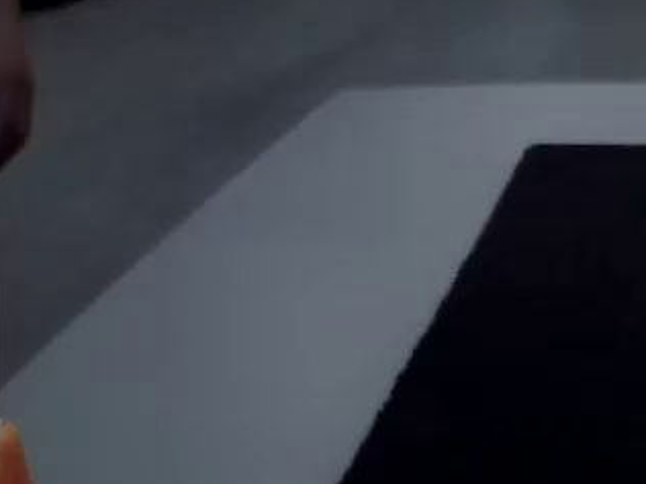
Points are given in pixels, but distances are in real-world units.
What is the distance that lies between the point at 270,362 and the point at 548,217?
237 millimetres

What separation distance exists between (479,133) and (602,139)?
0.117 meters

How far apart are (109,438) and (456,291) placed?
23.0 centimetres

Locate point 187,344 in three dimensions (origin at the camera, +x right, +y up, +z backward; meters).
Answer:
(-0.086, -0.063, -0.699)

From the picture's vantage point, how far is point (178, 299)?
29.95 inches

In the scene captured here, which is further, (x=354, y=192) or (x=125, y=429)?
(x=354, y=192)

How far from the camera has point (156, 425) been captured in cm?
61.0

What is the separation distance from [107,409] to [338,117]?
0.555 meters

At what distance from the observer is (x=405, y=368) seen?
60.3 centimetres

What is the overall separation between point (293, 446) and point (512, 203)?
1.037ft

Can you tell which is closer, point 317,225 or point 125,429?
point 125,429

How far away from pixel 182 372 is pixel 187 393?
0.026 metres

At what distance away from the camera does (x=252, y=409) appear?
0.611 m

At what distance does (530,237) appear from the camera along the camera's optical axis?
0.742m

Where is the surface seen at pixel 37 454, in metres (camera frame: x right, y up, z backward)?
(-0.162, -0.116, -0.598)

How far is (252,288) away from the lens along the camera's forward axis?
0.761 m

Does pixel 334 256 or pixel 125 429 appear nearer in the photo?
pixel 125 429

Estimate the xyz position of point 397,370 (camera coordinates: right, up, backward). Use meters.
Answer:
(0.041, -0.072, -0.628)

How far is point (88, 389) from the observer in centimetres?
66.2

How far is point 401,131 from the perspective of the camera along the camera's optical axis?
1.048 metres

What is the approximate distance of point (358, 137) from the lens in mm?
1047
